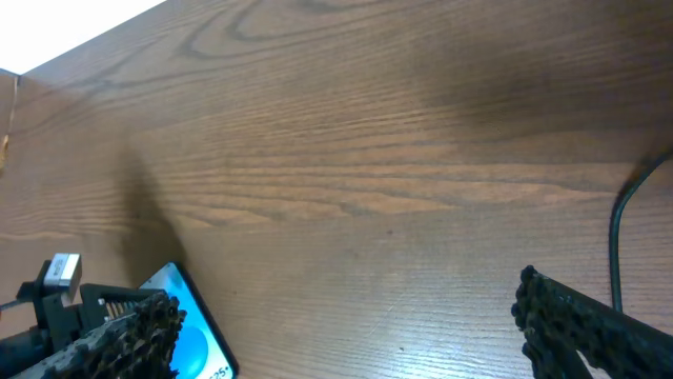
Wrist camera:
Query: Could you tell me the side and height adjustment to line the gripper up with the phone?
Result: left: 135 millimeters; down: 239 millimeters
